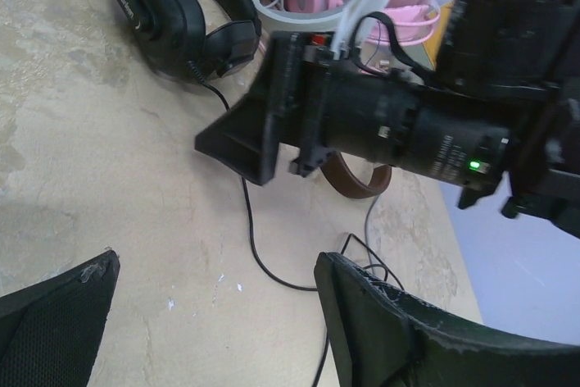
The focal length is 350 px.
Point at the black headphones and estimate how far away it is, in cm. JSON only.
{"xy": [185, 52], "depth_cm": 29.2}
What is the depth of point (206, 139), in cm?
28.0
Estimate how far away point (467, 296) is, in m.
0.69
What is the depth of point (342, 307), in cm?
12.1
